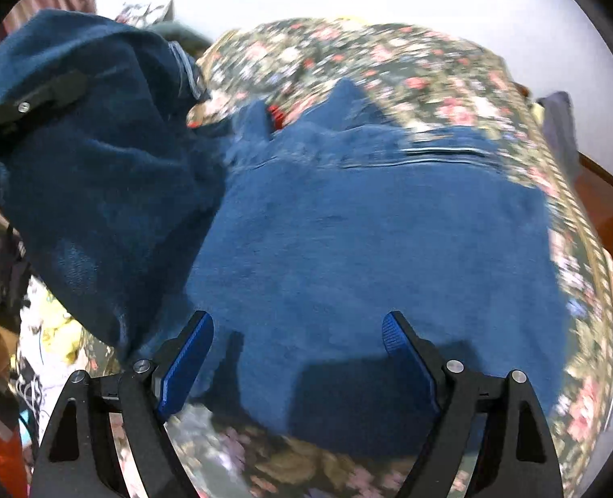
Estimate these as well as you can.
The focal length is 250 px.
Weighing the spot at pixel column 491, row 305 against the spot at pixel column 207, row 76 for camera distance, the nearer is the spot at pixel column 491, row 305.
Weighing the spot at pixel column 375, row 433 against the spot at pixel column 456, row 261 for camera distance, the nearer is the spot at pixel column 375, row 433.
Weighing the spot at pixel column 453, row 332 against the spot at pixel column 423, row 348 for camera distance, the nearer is the spot at pixel column 423, row 348.
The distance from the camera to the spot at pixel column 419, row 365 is 7.3cm.
